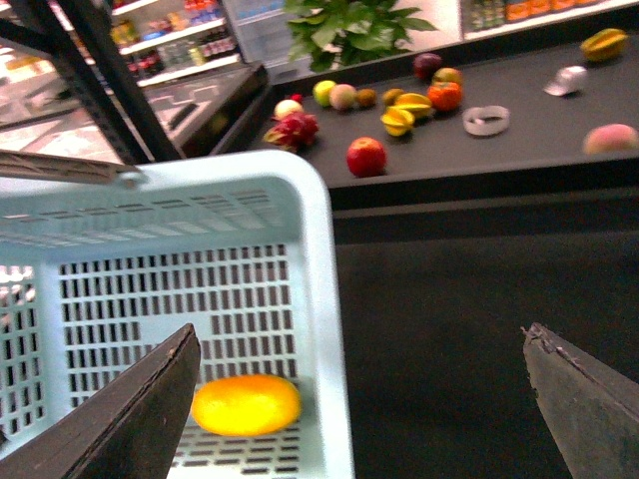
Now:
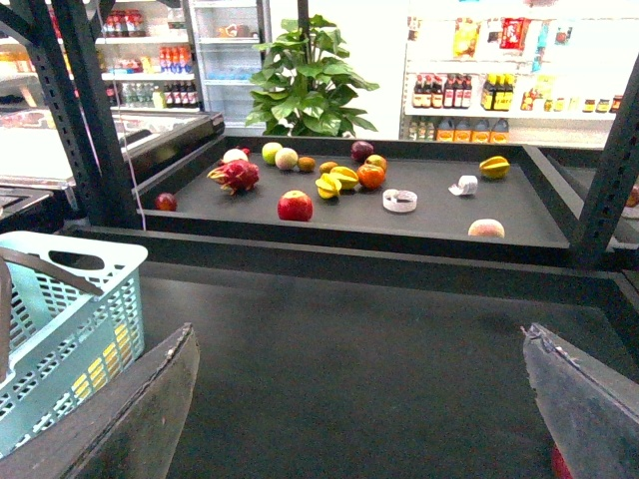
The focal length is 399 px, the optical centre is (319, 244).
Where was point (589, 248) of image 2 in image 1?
out of view
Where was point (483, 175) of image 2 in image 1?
[588, 59]
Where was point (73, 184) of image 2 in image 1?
hidden
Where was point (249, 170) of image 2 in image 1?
[306, 122]
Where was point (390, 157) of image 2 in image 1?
[461, 63]
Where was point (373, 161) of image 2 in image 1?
[445, 77]
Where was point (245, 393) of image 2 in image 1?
[356, 392]
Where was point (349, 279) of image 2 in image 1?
[445, 236]
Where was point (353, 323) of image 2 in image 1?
[460, 291]
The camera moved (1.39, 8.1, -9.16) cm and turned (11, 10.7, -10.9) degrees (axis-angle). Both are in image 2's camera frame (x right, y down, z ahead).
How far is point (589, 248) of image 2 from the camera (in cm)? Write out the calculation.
Match in image 1: out of view, so can't triangulate
Estimated depth ≈ 76.0 cm
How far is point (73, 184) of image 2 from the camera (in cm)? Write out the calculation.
Match in image 1: hidden, so can't triangulate
Estimated depth ≈ 95.9 cm
